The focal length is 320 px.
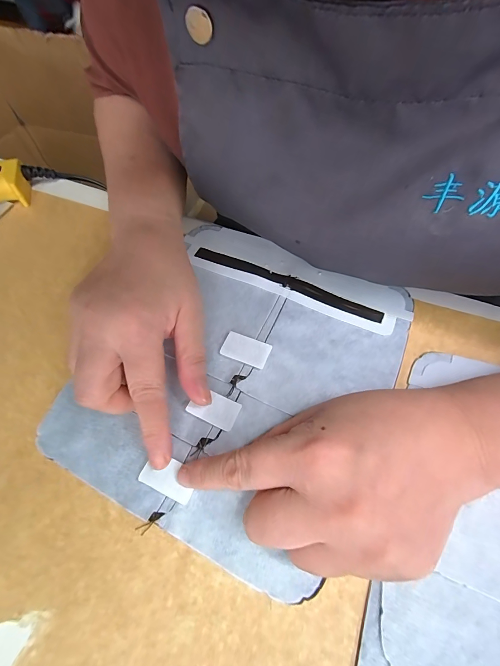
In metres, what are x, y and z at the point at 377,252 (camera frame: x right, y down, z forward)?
(0.077, -0.049, 0.193)

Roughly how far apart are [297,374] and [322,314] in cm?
5.1

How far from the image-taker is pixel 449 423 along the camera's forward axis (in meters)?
0.152

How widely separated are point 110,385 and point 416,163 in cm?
20.1

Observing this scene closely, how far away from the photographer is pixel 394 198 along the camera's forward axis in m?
0.173

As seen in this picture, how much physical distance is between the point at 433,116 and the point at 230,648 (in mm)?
270

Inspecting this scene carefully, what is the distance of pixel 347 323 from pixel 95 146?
55.32 inches

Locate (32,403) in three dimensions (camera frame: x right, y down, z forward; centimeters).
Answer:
(-15.0, 4.9, 22.0)

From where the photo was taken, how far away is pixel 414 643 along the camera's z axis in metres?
0.149

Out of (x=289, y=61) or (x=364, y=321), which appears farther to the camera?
(x=364, y=321)

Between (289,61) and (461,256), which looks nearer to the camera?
(289,61)

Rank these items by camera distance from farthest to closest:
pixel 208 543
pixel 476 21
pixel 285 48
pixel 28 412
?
pixel 28 412, pixel 208 543, pixel 285 48, pixel 476 21

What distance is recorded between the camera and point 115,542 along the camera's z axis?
7.06 inches

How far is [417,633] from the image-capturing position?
0.150 m

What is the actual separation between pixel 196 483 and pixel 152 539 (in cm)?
4.4

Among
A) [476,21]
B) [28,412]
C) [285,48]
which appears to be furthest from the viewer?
[28,412]

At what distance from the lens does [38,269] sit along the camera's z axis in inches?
10.80

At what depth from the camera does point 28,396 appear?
0.221m

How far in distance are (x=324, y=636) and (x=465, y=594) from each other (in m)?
0.071

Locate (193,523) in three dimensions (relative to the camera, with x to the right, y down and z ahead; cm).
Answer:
(-3.2, 10.9, 18.1)

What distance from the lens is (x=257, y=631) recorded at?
0.158m

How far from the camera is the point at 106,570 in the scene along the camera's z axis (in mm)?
173

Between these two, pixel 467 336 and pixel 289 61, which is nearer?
pixel 289 61
